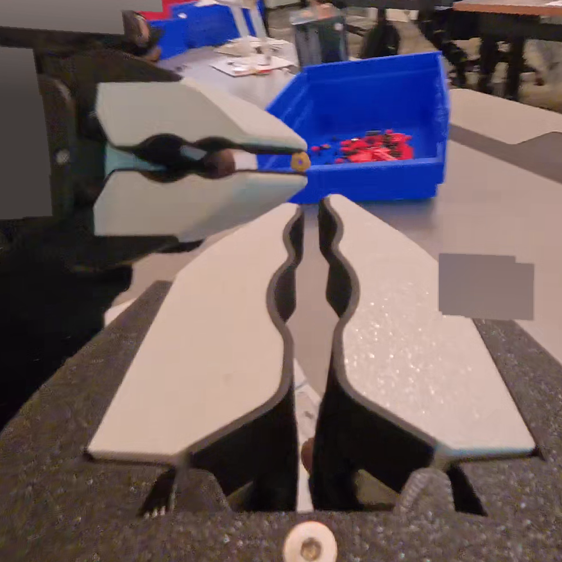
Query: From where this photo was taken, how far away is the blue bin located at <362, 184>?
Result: approximately 48.7 centimeters
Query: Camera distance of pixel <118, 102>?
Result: approximately 18.5 centimeters
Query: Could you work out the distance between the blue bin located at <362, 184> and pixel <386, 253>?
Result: approximately 40.6 centimeters
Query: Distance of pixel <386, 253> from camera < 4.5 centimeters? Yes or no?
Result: no
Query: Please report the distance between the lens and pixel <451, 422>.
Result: approximately 6.8 centimeters
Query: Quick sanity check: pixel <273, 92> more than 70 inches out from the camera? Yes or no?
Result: no
